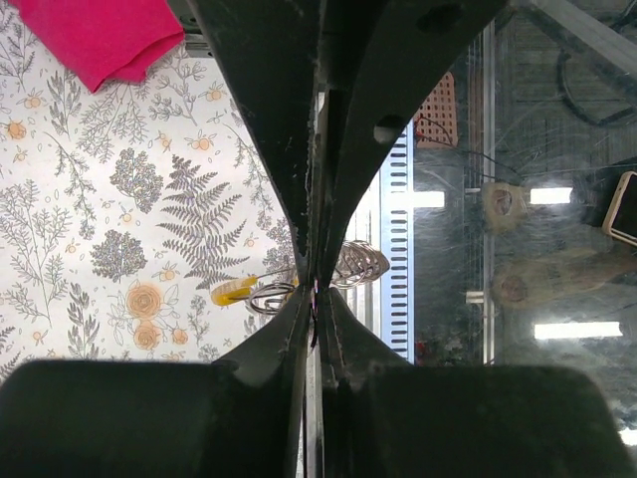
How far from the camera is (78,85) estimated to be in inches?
17.03

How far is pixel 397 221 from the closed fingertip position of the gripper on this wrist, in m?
0.326

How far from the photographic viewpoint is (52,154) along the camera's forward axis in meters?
0.433

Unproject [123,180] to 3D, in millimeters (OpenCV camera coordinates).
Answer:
(-225, -72, 439)

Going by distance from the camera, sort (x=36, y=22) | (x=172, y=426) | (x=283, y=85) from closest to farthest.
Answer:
(x=172, y=426) < (x=283, y=85) < (x=36, y=22)

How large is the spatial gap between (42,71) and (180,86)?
0.505 ft

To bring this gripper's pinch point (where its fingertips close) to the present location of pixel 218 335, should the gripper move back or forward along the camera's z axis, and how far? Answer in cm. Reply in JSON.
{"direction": "forward", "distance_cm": 30.1}

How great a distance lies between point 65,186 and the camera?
1.428 feet

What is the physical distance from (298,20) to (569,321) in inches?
20.88

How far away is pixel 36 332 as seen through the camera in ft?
1.437

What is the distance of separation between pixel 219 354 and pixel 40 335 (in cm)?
47.5

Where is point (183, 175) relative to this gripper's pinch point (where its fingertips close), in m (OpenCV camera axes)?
(-0.154, -0.097, 0.293)

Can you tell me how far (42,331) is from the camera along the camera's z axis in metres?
0.438

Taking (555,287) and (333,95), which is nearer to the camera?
(333,95)

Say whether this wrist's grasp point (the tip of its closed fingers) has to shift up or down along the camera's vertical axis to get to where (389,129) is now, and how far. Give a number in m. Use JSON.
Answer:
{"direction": "up", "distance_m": 0.047}

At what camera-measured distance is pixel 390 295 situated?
46.0 cm

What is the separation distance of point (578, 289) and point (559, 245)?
6.0cm

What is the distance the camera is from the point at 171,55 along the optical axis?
1.435 ft

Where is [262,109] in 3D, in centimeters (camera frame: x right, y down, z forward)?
(-1.3, -3.0, 8.5)

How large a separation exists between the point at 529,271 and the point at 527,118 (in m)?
0.186

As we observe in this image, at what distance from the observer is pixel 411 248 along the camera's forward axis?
0.460 metres

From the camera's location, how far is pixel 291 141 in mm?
96

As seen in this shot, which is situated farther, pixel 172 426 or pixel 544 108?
pixel 544 108

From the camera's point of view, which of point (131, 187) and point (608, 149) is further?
point (608, 149)

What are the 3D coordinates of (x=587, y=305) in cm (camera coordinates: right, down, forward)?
(33.0, 7.6, 47.4)

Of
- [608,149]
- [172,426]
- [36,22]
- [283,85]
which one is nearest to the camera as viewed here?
[172,426]

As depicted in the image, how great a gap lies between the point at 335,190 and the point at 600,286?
1.655 ft
